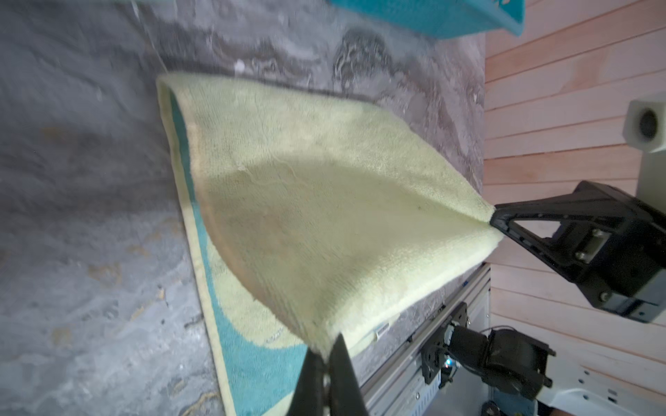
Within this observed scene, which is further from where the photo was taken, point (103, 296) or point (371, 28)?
point (371, 28)

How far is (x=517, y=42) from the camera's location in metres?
0.56

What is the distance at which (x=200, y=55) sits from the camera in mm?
161

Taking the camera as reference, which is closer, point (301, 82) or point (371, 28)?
point (301, 82)

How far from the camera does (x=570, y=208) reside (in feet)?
0.63

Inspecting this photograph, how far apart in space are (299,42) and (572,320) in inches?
32.60

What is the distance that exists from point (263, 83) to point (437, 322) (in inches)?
18.71

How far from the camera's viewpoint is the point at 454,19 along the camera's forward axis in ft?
0.92

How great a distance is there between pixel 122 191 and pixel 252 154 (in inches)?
3.04

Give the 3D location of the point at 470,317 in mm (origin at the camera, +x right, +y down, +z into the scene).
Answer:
(352, 235, 568)

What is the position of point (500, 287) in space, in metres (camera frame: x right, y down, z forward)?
(0.507, 0.198, 0.678)

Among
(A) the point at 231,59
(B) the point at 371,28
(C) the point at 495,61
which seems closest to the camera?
(A) the point at 231,59

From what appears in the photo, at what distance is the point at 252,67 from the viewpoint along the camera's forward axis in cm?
18.5

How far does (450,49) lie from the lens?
426 millimetres

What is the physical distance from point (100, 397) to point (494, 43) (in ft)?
2.89

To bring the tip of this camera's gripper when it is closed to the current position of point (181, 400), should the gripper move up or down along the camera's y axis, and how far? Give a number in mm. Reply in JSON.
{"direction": "down", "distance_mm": 71}

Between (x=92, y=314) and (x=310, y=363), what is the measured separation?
0.14 m

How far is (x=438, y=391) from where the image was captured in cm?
46.7

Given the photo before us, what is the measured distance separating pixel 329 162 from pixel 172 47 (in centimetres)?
12.5

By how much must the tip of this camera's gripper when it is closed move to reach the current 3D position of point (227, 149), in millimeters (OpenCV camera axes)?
(-61, -89, 51)

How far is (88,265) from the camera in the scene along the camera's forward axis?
0.426 ft

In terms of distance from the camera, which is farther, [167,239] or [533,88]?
[533,88]

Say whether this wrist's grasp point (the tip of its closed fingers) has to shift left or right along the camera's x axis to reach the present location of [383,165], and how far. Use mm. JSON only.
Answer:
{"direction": "right", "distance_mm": 54}

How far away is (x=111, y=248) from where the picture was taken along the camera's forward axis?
13.6 centimetres

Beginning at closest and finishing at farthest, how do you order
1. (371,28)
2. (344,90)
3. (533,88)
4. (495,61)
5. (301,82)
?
(301,82) → (344,90) → (371,28) → (533,88) → (495,61)

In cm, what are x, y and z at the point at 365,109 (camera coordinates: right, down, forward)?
(4.0, -10.0, 23.9)

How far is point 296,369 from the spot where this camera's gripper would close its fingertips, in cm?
16.6
